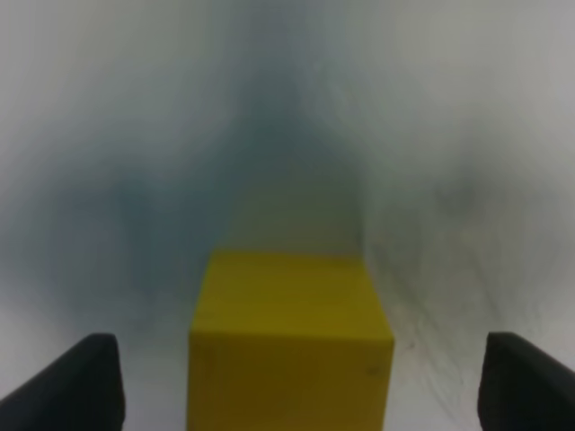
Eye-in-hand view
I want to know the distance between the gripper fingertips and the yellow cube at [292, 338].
1.8 cm
